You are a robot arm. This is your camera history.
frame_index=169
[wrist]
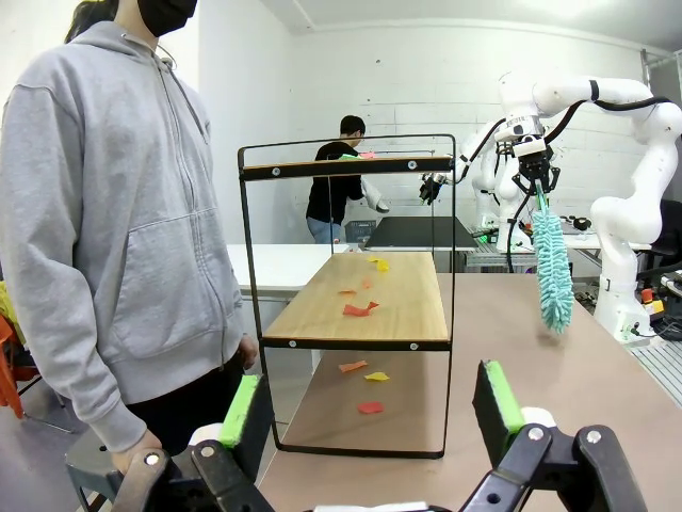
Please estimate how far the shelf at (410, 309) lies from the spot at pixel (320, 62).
3598 mm
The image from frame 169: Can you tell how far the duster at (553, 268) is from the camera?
685 mm
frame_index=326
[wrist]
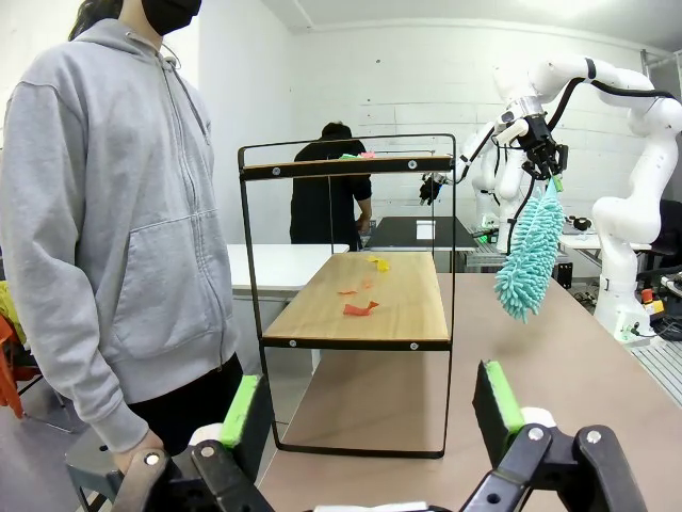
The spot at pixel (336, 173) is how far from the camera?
351 mm
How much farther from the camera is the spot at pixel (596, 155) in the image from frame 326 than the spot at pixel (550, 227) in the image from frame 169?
2453 mm
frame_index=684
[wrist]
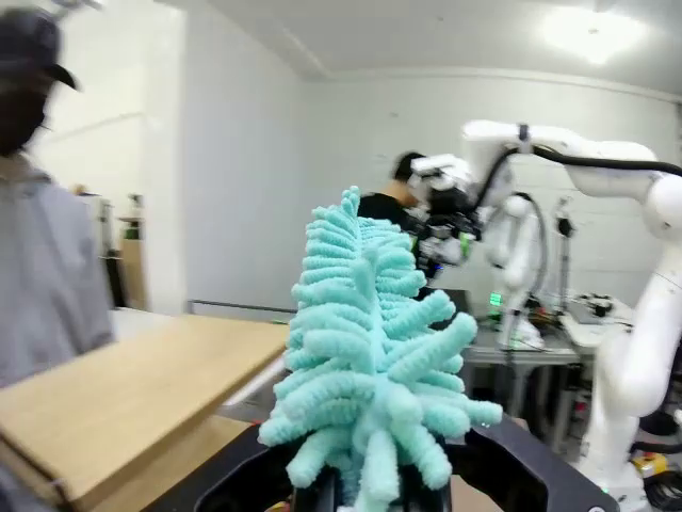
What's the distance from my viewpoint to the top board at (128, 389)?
297 mm
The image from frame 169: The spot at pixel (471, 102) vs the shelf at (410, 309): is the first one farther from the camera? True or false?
true
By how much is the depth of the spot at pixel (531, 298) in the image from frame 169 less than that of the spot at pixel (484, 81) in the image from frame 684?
2119 mm
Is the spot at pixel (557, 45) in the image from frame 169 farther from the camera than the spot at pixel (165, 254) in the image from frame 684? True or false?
true
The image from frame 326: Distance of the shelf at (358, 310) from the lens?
464 mm
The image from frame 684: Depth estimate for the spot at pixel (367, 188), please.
3444 mm
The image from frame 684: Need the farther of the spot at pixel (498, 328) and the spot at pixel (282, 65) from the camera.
the spot at pixel (282, 65)
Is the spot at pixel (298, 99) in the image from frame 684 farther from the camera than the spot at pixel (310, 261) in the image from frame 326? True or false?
true
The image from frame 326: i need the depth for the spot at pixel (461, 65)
3227 mm
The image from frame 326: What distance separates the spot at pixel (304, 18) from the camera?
3103 mm
